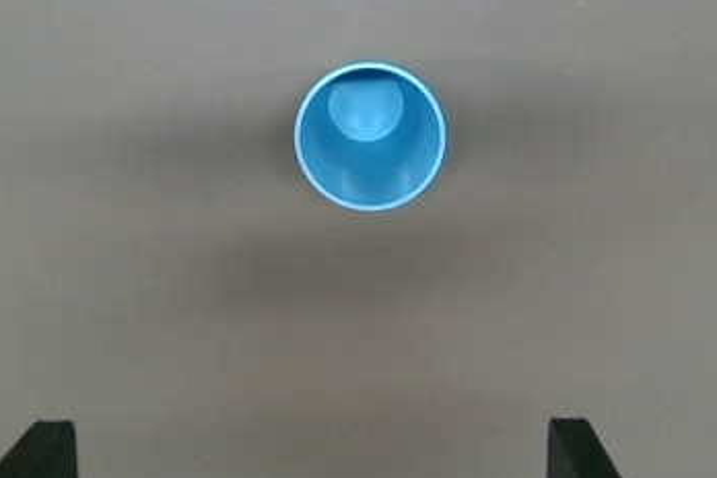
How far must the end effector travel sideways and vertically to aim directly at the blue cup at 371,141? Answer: Just 0.6 inches right and 1.0 inches up.
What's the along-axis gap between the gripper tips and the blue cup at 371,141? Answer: Roughly 14.2 inches.
